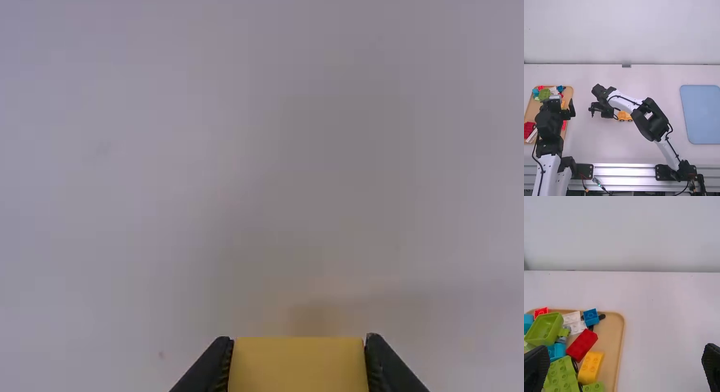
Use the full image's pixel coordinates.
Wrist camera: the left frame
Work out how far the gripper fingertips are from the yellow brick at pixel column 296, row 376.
1.3 centimetres
